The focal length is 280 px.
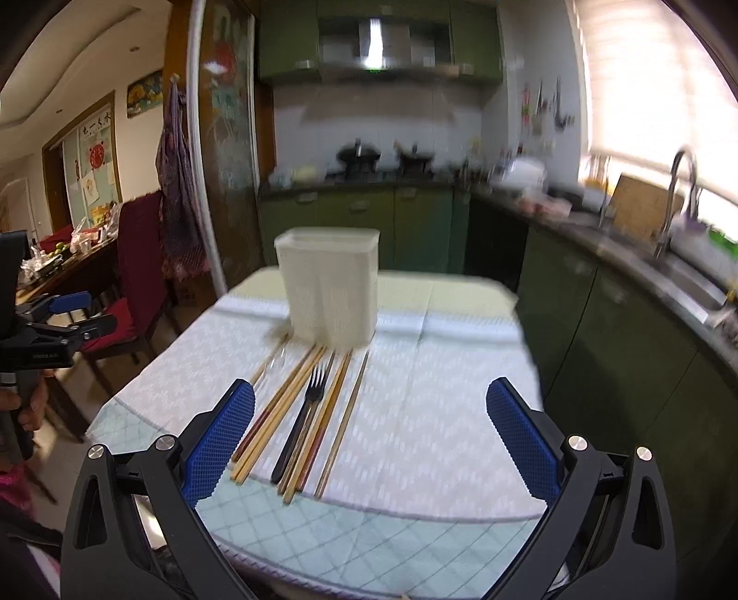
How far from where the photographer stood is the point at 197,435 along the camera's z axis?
2.73 inches

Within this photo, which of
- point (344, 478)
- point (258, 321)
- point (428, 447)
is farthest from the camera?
point (258, 321)

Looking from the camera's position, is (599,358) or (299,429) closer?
(299,429)

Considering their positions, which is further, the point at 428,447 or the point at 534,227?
the point at 534,227

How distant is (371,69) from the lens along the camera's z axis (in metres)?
1.396

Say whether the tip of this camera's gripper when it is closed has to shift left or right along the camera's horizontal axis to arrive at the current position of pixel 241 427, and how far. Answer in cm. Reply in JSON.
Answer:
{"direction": "left", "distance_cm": 4.9}

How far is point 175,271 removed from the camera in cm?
126.7

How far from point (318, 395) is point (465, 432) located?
0.178 m

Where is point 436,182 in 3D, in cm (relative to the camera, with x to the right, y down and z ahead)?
(45.4, -79.7, 168.7)

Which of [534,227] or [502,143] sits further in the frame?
[502,143]

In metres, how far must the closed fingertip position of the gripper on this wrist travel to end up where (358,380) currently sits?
0.232

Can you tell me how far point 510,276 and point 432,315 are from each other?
2.824 feet

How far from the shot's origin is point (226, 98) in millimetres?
1064

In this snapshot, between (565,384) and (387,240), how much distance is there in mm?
1424

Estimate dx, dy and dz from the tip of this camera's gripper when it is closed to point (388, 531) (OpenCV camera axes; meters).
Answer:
(0.018, 0.157, 0.057)

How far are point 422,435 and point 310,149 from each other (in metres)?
2.265

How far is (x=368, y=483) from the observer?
0.230m

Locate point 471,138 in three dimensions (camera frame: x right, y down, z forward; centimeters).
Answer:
(89.6, -142.4, 200.2)

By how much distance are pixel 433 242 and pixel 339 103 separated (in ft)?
4.404

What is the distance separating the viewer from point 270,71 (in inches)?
52.99

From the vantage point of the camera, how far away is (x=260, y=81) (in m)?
1.428

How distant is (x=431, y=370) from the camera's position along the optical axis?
0.363 meters

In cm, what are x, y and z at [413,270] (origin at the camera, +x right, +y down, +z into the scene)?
(34.1, -25.2, 201.9)

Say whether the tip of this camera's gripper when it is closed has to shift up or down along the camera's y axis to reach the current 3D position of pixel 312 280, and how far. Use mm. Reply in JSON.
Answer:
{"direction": "up", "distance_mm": 70}

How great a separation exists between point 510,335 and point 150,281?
1.433 meters

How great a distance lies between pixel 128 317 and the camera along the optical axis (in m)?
0.973

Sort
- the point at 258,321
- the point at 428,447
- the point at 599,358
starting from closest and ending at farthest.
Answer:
the point at 428,447, the point at 258,321, the point at 599,358
